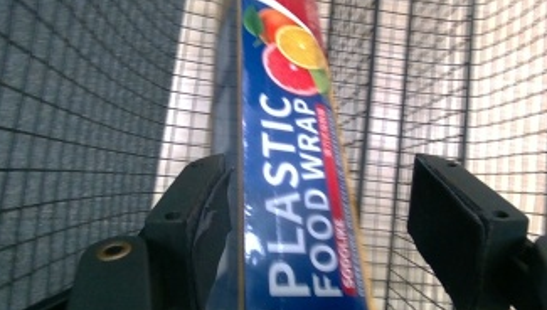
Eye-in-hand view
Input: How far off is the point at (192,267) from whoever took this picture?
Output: 7.2 centimetres.
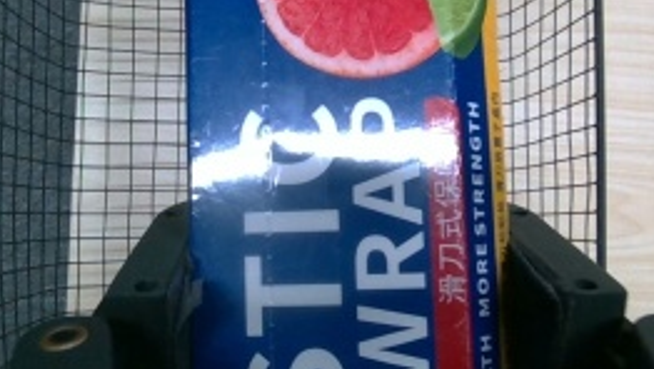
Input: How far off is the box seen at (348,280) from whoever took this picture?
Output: 8.0 centimetres.
